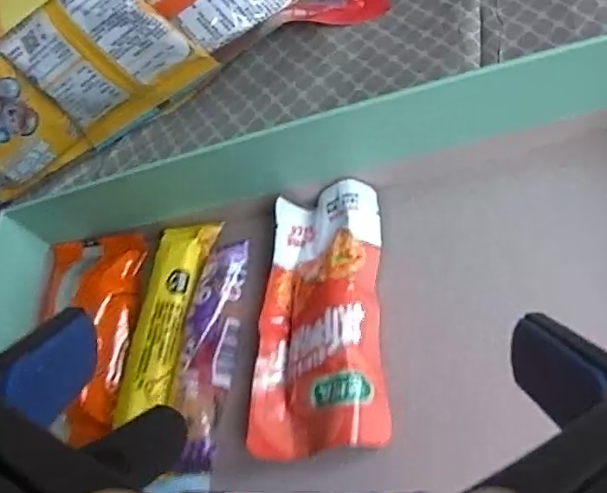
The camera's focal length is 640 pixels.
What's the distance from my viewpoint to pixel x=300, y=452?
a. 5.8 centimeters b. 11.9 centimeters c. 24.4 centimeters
c. 24.4 centimeters

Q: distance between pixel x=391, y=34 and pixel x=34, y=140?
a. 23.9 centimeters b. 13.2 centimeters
a. 23.9 centimeters

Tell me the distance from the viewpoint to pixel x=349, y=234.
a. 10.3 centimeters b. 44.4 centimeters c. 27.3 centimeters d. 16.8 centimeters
c. 27.3 centimeters

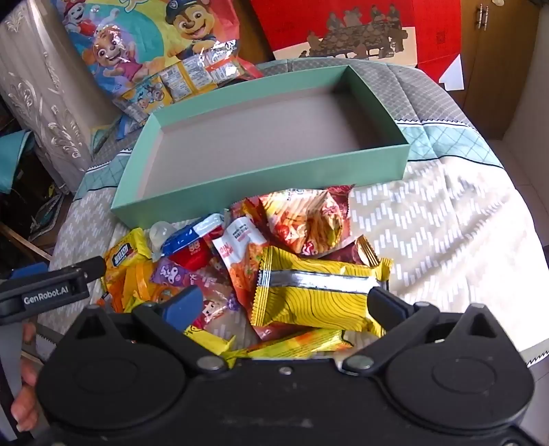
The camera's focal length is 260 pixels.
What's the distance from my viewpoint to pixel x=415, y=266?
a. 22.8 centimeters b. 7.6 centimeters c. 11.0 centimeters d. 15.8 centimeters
a. 22.8 centimeters

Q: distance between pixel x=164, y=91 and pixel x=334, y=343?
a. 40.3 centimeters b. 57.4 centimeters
b. 57.4 centimeters

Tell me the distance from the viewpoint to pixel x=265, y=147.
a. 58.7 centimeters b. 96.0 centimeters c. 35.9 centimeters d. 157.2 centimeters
c. 35.9 centimeters

